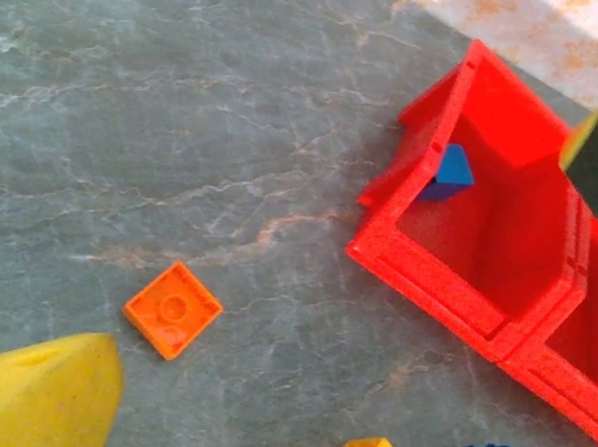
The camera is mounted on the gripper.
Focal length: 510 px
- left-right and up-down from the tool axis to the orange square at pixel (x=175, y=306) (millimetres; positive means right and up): [-89, -88]
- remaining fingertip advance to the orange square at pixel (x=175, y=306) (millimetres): 114
